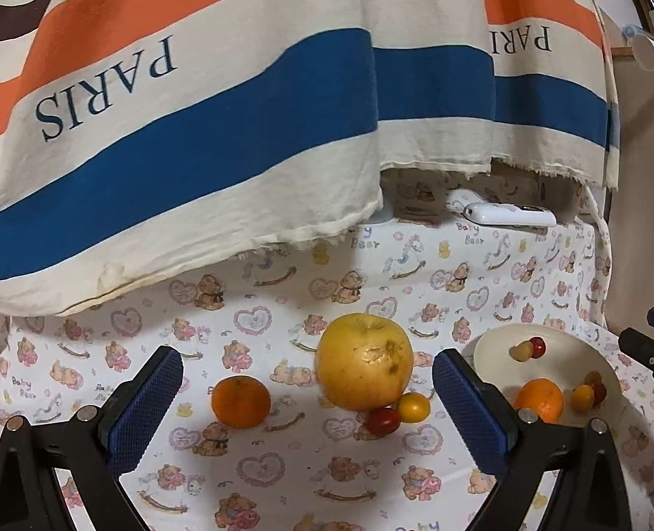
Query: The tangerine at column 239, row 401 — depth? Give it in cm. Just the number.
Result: 21.5
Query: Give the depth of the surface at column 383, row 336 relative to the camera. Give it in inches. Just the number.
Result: 9.3
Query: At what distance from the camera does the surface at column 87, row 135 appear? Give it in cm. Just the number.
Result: 15.6
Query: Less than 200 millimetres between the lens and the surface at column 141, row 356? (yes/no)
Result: no
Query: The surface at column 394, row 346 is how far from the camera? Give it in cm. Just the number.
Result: 23.4
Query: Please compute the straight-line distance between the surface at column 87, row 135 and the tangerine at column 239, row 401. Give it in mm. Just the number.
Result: 241
